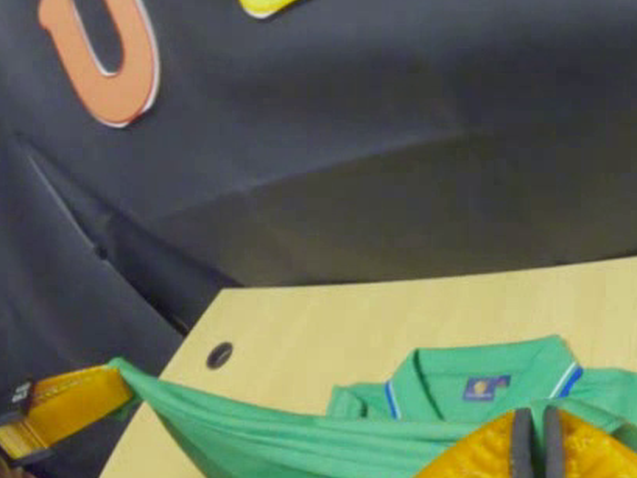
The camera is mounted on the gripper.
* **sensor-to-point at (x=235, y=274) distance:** 797 millimetres
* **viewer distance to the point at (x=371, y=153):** 447 millimetres
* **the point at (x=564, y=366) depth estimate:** 340 millimetres
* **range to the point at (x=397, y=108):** 394 millimetres
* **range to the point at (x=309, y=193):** 537 millimetres
